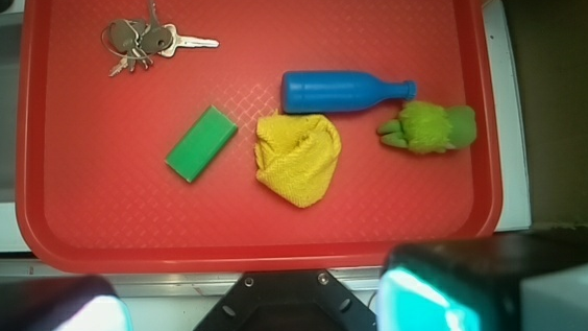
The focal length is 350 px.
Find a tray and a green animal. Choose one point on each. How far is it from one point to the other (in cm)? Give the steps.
Tray: pixel (88, 221), depth ≈ 29.1 cm
Green animal: pixel (430, 125), depth ≈ 26.9 cm
Gap in the image plane ≈ 29.4 cm
Depth gap = 29.1 - 26.9 = 2.2 cm
Straight-line distance = √(gap in the image plane² + depth gap²) = √(29.4² + 2.2²) = 29.5 cm
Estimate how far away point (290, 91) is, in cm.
26.7
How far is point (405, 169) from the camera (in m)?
0.298
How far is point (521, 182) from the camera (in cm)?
30.7
